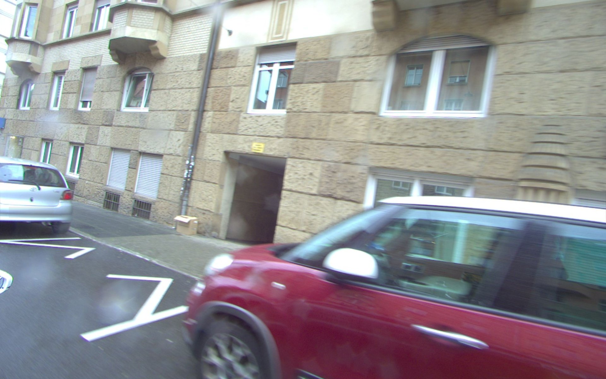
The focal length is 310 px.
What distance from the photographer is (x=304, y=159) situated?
736cm

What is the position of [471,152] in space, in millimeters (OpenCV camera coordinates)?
(3006, -789, 5606)

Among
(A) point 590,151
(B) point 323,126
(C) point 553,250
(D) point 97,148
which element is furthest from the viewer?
(D) point 97,148

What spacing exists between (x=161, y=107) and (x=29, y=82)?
40.8 feet

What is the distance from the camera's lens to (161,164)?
10341 mm

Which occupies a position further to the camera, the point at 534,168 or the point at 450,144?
the point at 450,144

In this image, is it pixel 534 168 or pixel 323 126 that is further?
pixel 323 126

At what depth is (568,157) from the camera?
4.90 meters

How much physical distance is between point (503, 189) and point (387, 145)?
7.16 ft

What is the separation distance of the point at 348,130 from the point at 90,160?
11.1m

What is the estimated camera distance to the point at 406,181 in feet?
20.9

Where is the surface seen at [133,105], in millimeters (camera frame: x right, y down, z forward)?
(-6591, -3433, 11999)

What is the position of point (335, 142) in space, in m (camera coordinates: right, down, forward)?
(0.69, -1.20, 6.96)

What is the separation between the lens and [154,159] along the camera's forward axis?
34.6ft

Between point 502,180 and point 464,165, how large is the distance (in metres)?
0.63

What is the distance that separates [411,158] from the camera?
6.10 meters

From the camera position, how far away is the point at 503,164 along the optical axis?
17.4 ft

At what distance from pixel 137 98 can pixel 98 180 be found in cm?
342

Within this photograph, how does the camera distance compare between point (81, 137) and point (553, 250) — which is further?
point (81, 137)

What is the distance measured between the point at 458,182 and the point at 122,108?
39.3 ft

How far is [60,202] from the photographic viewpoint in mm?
6625

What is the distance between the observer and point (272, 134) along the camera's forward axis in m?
7.89

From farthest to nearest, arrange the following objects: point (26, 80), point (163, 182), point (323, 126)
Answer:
point (26, 80) → point (163, 182) → point (323, 126)
